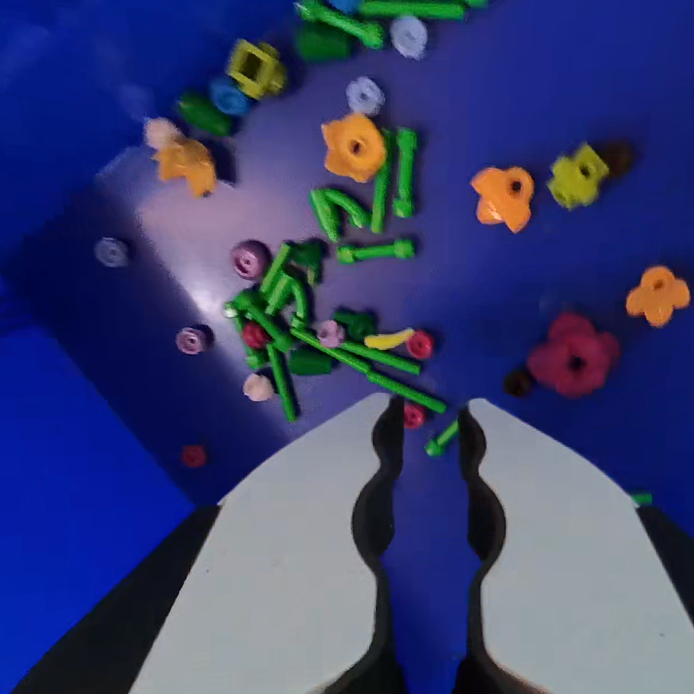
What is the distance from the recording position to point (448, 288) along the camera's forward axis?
16.6 cm

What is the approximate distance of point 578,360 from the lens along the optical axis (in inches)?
6.15

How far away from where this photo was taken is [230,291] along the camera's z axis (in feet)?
0.594

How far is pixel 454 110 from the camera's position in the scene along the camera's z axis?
155mm

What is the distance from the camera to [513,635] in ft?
0.218

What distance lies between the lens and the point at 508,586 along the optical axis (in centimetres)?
7.4

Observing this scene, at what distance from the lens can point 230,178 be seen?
6.80 inches

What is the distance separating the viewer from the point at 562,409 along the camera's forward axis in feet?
0.545
